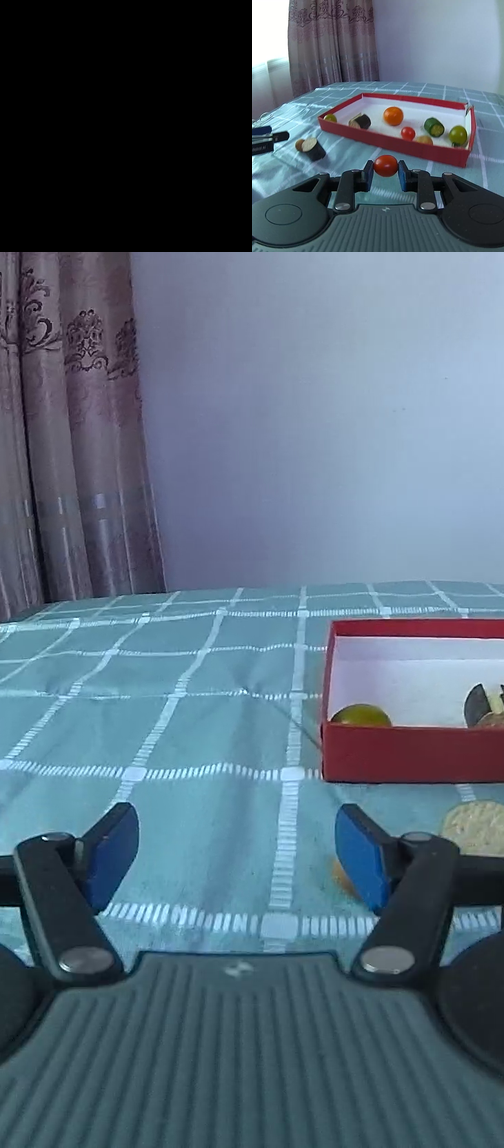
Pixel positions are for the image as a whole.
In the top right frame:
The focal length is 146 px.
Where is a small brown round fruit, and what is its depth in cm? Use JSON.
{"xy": [299, 144], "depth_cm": 24.6}
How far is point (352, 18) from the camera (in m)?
1.02
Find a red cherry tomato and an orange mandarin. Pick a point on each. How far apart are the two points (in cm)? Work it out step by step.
Red cherry tomato: at (385, 168), depth ≈ 11.8 cm
Orange mandarin: at (393, 116), depth ≈ 30.2 cm
Offset in the image plane ≈ 6.2 cm
Depth offset = 30.2 - 11.8 = 18.4 cm
Straight-line distance = √(offset in the image plane² + depth offset²) = √(6.2² + 18.4²) = 19.4 cm
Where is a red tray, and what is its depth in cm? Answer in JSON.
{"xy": [395, 144], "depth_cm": 23.0}
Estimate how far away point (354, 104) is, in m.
0.42
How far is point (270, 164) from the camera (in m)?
0.21
